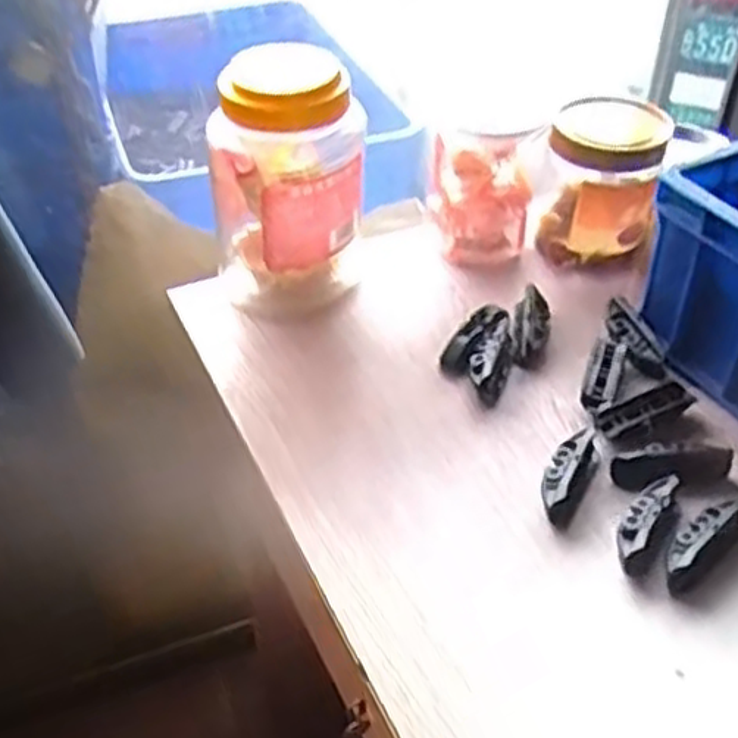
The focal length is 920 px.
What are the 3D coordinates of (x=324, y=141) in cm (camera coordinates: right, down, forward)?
(-3.1, -15.2, 62.8)

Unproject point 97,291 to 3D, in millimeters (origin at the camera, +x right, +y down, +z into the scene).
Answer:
(-318, -90, 1066)

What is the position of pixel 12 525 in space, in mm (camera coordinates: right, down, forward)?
(-470, 206, 1177)

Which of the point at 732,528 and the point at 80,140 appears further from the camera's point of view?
the point at 80,140

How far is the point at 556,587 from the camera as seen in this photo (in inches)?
19.89

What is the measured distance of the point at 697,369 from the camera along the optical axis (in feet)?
2.054

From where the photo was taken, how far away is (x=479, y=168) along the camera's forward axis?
69.0 centimetres

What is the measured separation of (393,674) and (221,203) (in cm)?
37.1

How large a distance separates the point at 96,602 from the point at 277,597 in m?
0.250

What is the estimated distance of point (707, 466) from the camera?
55.1 cm

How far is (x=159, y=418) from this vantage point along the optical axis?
3.747 feet

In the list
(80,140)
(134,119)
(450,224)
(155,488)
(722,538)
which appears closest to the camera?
(722,538)

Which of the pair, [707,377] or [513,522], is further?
[707,377]

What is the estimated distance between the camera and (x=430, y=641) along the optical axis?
1.573ft

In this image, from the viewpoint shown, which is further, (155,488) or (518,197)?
(155,488)

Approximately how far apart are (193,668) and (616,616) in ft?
2.946

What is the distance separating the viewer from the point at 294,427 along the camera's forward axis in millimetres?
602

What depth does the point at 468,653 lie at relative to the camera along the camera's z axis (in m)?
0.477

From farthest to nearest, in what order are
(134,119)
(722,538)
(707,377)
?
(134,119) > (707,377) > (722,538)

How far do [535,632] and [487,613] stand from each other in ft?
0.089

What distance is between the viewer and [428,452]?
1.886 ft

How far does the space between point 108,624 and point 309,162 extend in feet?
2.781

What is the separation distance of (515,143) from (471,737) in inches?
17.45
